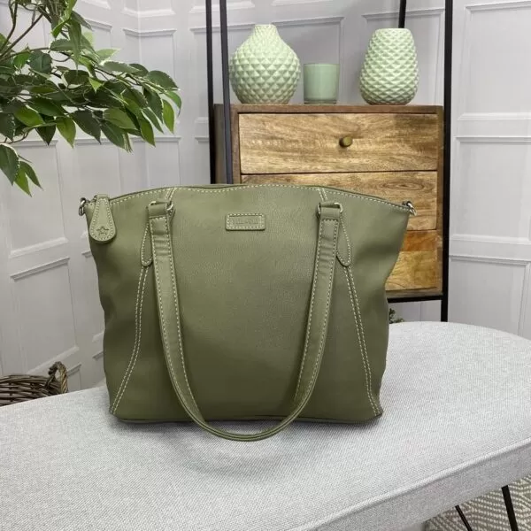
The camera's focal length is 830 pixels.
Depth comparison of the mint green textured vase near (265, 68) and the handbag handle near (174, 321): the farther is the mint green textured vase.
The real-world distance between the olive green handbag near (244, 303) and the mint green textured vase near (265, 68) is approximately 0.74 m.
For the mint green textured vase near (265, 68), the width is 0.16 m.
